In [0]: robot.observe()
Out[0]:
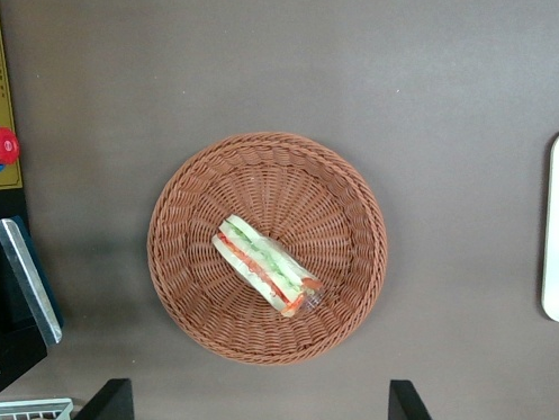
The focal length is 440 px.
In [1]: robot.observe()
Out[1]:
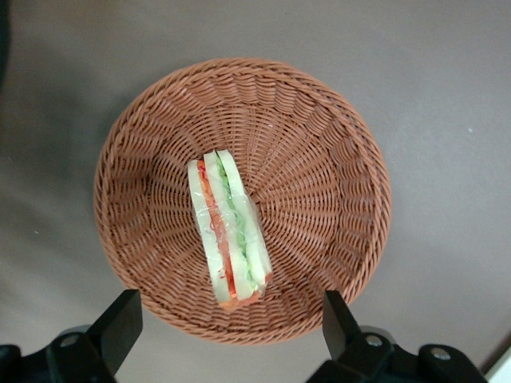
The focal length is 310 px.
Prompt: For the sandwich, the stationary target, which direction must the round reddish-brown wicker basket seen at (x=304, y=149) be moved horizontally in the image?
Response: Left.

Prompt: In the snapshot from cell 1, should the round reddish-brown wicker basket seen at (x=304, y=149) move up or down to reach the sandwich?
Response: Down.

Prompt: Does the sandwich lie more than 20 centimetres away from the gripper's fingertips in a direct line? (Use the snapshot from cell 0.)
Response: Yes.

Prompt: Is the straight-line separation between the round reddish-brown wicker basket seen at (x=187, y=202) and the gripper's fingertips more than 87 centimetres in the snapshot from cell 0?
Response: No.

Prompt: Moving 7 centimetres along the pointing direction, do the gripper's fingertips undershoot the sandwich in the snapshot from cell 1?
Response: Yes.

